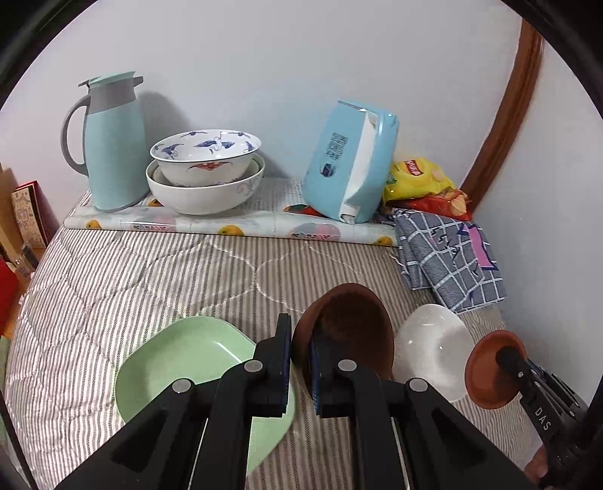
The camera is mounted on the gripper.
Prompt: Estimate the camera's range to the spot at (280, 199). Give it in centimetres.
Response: That's 42.0 centimetres.

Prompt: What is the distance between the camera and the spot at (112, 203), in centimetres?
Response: Depth: 30.3 centimetres.

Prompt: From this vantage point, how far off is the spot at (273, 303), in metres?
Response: The spot at (273, 303) sits about 0.279 metres away.

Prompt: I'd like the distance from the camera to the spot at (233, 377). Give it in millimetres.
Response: About 69 millimetres.

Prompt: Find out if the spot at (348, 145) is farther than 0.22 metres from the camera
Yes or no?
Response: Yes.

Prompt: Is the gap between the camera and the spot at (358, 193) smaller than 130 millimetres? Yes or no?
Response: No.

